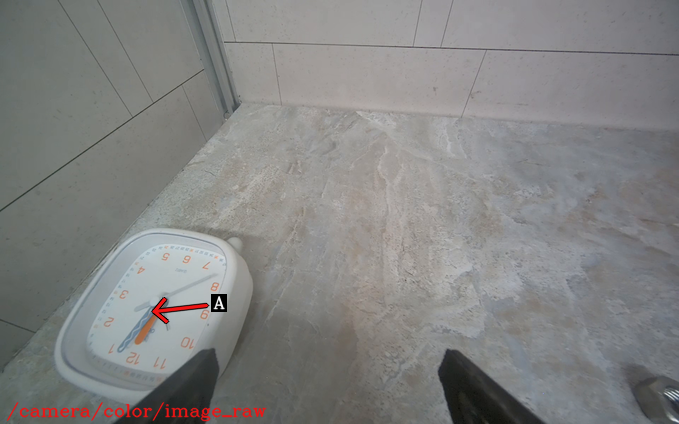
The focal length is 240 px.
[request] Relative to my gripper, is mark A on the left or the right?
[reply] Left
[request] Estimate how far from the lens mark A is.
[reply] Approximately 14.4 cm
